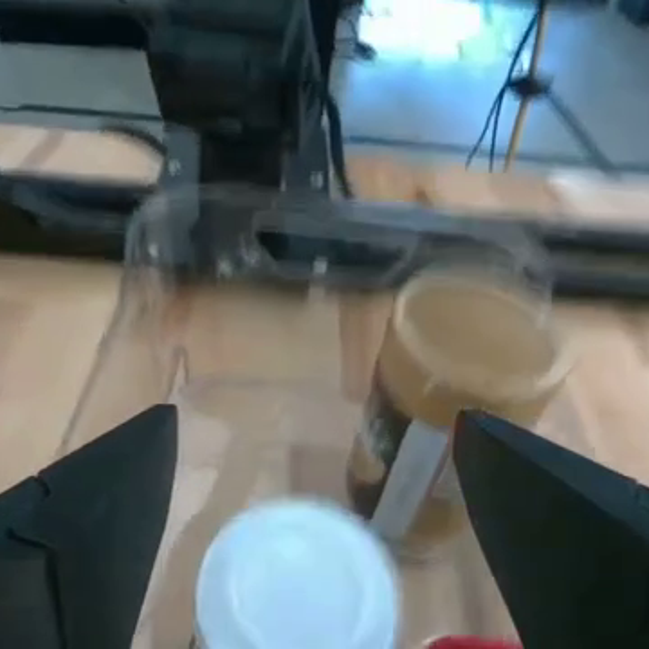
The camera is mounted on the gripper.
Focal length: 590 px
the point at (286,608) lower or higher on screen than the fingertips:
lower
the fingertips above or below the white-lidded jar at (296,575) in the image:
above
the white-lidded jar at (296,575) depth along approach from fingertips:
0.7 cm
